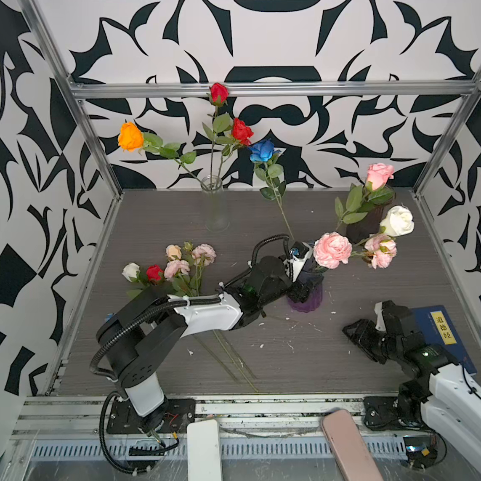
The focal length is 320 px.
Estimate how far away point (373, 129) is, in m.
1.098
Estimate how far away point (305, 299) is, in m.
0.778
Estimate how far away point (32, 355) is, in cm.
80.9
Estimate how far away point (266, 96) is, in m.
1.000
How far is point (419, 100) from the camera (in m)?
1.007
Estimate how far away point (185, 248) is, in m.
1.040
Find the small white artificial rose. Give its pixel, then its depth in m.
(131, 271), 0.967 m
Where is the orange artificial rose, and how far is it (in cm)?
(132, 137), 77.4 cm
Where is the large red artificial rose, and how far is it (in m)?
(242, 134), 0.938 m
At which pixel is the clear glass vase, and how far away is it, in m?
(216, 212), 1.112 m
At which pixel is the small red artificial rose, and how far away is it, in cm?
(219, 93), 90.5 cm
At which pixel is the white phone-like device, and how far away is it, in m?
(203, 449), 0.665 m
